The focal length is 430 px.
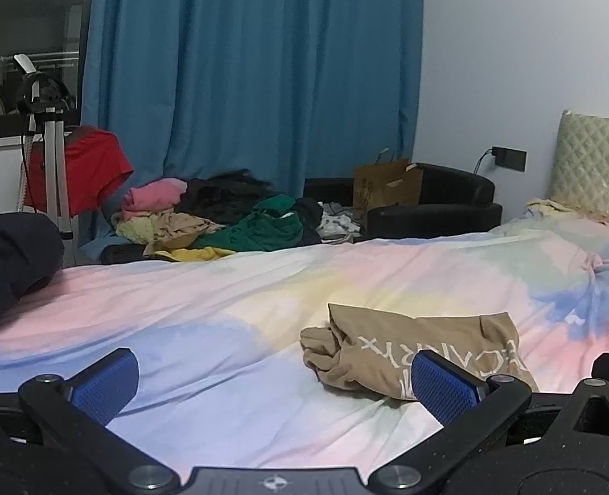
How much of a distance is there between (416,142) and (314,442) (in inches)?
83.70

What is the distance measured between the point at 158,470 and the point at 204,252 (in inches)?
55.39

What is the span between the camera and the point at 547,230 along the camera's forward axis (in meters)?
1.106

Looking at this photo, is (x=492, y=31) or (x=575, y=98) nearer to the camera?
(x=575, y=98)

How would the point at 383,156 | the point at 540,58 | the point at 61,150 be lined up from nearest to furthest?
the point at 61,150
the point at 540,58
the point at 383,156

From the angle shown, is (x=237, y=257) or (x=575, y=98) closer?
(x=237, y=257)

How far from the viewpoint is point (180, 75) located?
1.667m

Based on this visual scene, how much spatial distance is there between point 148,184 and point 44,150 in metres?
0.543

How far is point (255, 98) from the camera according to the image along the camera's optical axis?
1846 mm

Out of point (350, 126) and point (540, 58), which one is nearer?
point (540, 58)

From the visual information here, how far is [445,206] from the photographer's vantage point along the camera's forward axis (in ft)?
5.313

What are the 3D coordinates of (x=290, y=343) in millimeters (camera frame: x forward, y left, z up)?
(642, 20, -146)

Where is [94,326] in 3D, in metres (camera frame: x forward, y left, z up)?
(0.601, 0.325, -0.124)

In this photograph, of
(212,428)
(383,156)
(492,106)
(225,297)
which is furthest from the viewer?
(383,156)

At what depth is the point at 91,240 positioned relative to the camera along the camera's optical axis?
1512 mm

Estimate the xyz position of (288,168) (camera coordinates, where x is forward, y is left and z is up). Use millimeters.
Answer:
(2039, 73, 380)

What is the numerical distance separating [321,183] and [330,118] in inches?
13.16

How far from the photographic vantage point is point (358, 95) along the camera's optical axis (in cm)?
208.9

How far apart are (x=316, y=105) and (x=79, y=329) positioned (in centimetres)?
168.5

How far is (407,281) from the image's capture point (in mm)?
866

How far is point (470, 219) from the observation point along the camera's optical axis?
1.615 metres

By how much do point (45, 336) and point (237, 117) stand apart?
58.12 inches

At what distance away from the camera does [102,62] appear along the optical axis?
1477 millimetres
